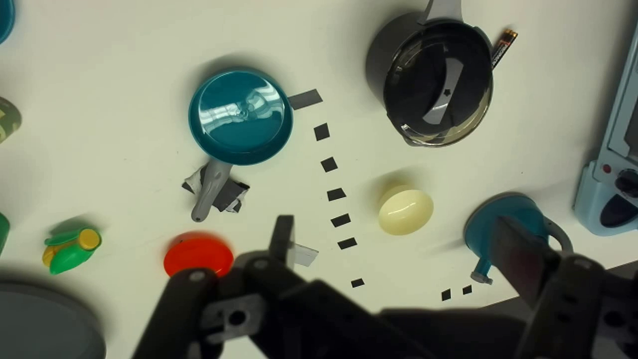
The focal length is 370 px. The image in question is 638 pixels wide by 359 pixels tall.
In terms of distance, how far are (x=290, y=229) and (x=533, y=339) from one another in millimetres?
89

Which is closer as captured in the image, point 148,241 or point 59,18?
point 59,18

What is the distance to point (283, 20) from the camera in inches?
14.96

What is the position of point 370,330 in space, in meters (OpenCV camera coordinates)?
(0.011, 0.033, 0.080)

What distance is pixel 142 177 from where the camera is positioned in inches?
17.70

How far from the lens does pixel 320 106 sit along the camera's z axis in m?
0.439

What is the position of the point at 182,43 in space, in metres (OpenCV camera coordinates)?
(-0.142, -0.140, 0.375)

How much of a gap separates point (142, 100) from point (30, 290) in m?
0.321

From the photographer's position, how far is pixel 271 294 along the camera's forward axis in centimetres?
10.1

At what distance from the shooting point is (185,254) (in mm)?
512

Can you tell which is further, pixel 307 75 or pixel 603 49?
pixel 603 49

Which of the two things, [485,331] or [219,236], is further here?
[219,236]

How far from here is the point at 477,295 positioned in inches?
27.55

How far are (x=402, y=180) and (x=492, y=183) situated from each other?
0.482ft

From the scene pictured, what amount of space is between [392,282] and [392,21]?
0.430 m

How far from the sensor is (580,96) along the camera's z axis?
0.497 metres

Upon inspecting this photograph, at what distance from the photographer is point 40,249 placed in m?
0.480

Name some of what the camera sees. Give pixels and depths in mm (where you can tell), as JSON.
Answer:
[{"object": "battery", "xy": [504, 47], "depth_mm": 429}, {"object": "cream bowl", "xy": [406, 212], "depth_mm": 527}, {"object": "teal kettle", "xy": [513, 219]}]
